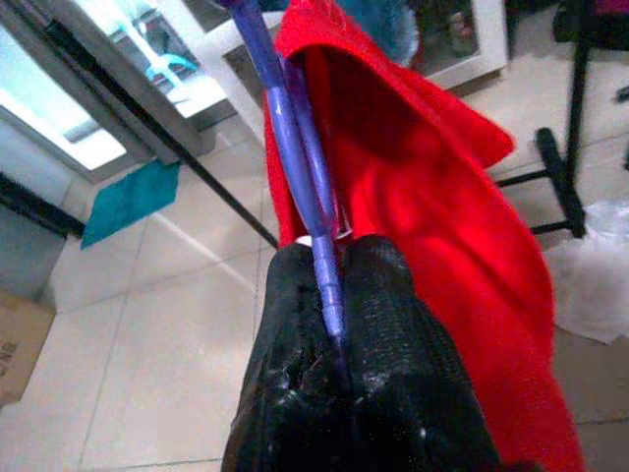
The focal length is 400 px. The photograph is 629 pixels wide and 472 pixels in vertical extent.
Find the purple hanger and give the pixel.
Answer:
(295, 138)

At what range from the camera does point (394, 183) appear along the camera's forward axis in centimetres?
13.7

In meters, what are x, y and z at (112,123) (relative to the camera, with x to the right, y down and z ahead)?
(-0.689, -0.363, 1.319)

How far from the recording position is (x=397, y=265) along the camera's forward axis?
0.075 m

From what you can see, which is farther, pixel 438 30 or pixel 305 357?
pixel 438 30

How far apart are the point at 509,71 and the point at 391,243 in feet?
3.862

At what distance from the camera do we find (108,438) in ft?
3.228

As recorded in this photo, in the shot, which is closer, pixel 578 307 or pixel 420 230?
pixel 420 230

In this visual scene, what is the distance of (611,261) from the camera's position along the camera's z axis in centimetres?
69.1

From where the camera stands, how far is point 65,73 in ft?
3.855

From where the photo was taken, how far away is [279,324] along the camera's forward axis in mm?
66

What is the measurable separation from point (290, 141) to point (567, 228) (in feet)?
2.735

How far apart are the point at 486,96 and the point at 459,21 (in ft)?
0.684

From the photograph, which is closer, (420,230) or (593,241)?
(420,230)

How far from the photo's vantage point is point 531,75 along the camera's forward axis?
1021 millimetres

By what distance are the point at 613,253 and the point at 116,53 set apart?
1323 mm

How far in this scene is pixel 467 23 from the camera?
0.928 m

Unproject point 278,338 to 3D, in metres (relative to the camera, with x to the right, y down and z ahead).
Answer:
(-0.006, 0.017, 0.064)
